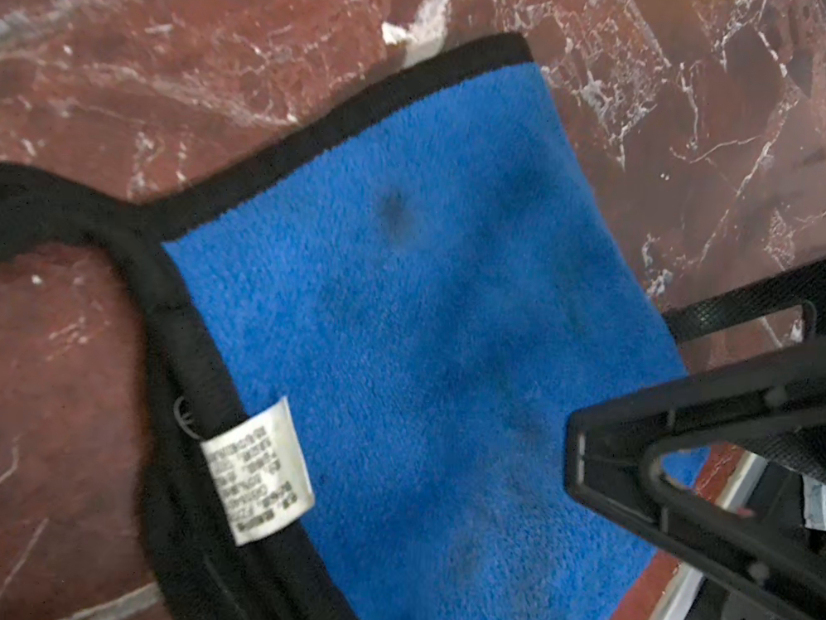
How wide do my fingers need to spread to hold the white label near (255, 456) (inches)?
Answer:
around 0.7 in
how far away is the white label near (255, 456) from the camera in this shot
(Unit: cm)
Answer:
around 11.2 cm
